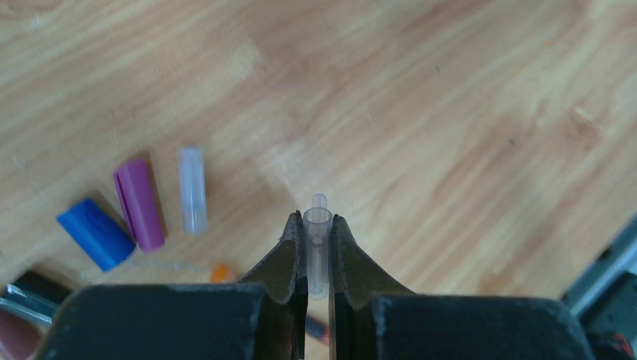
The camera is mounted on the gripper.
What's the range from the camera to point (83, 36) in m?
Point (83, 36) sits about 0.141 m away.

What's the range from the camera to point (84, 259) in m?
Point (84, 259) sits about 0.153 m away.

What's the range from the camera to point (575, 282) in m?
Point (575, 282) sits about 0.284 m away.

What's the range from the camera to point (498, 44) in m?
Point (498, 44) sits about 0.216 m away.

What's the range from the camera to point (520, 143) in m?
Point (520, 143) sits about 0.236 m away.

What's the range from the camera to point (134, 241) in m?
Point (134, 241) sits about 0.155 m away.

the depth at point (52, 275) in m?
Its depth is about 0.150 m.

